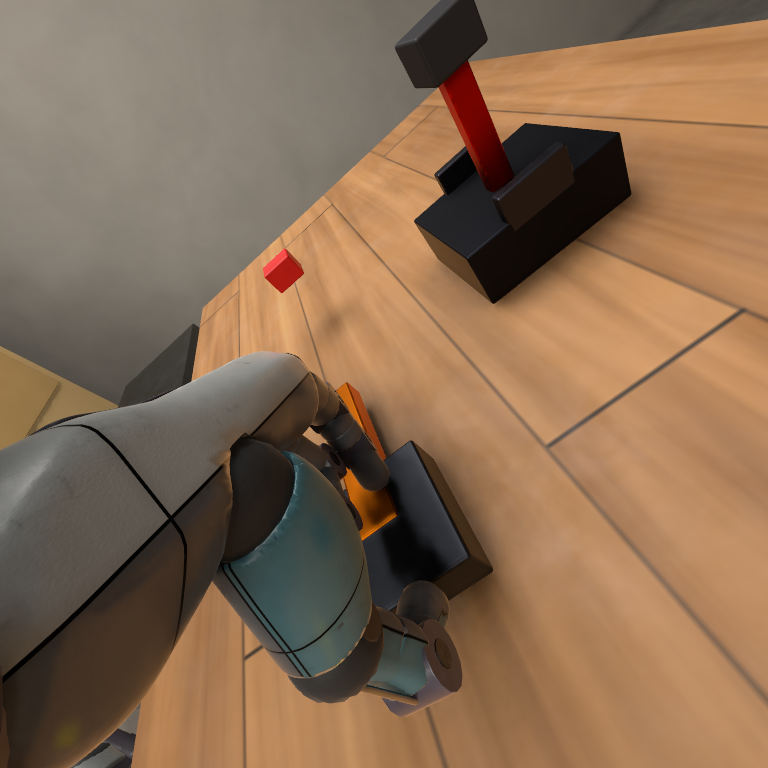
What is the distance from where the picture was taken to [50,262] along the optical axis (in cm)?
185.6

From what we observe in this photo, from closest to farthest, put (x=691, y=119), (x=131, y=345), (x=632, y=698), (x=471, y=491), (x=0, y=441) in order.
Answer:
(x=632, y=698) → (x=471, y=491) → (x=691, y=119) → (x=0, y=441) → (x=131, y=345)

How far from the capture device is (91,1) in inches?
56.26

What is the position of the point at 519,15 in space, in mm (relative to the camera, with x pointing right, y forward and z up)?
(648, 1840, 1763)

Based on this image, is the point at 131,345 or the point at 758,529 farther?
the point at 131,345

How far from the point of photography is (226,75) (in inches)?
65.20

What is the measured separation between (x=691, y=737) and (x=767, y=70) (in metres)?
0.41

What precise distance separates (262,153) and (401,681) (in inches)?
86.30

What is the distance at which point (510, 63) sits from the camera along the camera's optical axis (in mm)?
572

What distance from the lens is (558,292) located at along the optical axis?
10.78 inches

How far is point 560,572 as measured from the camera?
17.9cm

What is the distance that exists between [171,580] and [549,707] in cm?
16.7

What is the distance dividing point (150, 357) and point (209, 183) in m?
1.05

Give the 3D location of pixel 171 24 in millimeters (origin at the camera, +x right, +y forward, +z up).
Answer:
(-841, 1522, 1424)

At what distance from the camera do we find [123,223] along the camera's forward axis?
1852mm

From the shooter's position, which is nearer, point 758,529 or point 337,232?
point 758,529

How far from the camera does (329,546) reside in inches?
3.83

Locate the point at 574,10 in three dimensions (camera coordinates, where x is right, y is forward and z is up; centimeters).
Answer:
(93.8, 189.4, 184.0)

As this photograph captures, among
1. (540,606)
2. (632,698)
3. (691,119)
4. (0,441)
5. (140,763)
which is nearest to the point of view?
(632,698)

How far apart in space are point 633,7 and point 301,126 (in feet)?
5.93

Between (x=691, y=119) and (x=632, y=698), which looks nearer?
(x=632, y=698)

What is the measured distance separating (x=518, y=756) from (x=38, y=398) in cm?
153.6

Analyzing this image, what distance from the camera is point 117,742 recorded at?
0.71 metres
